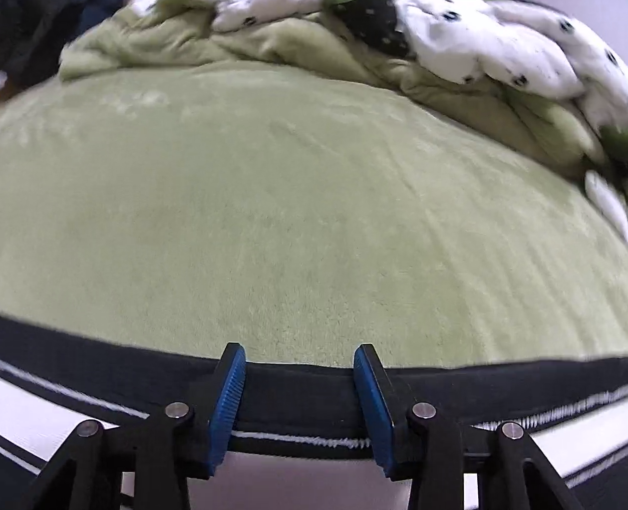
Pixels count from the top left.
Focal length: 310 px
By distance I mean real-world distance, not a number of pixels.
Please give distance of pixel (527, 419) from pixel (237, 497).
My estimate is 5.3 inches.
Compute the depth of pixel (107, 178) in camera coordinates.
Depth: 8.1 inches.
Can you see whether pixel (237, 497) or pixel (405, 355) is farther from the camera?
Pixel (405, 355), I'd say.
